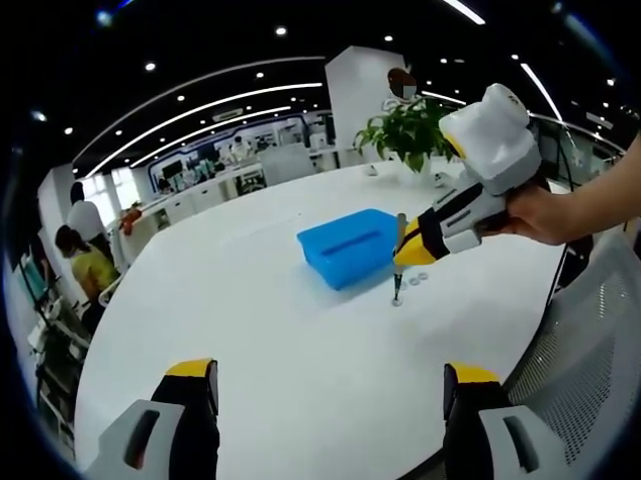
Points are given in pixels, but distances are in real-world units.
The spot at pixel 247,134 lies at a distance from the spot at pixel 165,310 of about 527.8 cm.
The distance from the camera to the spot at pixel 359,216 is 40.8 cm.
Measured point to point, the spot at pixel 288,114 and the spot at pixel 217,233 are 513.6 cm apart.
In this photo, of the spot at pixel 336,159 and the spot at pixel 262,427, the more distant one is the spot at pixel 336,159.
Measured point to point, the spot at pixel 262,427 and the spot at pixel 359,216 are 37.4 cm apart.
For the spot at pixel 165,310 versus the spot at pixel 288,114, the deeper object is the spot at pixel 288,114.
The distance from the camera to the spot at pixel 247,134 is 458.1 cm.
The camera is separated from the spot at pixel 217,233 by 62.0 cm.
